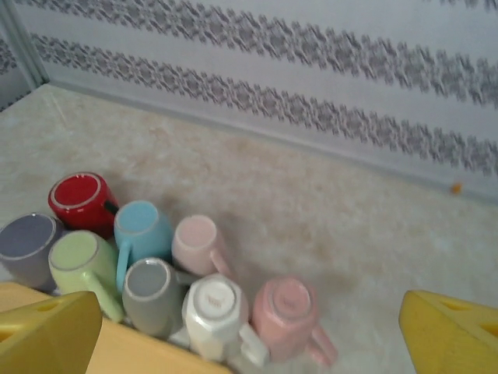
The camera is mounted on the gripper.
Q: Left or right: which way does the grey mug at <28, 237> travel to reach the pink mug at <199, 248> in this shot?
A) right B) left
A: A)
Q: Select whichever is closer to the gripper's fingertips, the white mug at <215, 313> or the yellow tray at <125, 351>.
A) the yellow tray B) the white mug
A: B)
Q: As seen in the frame, should the pink mug at <199, 248> be carried up or down to reach the yellow tray at <125, 351>?
A) up B) down
A: B)
Q: To be placed on the grey mug at <28, 237>, does the yellow tray at <125, 351> have to go down or up in the frame?
A) up B) down
A: A)
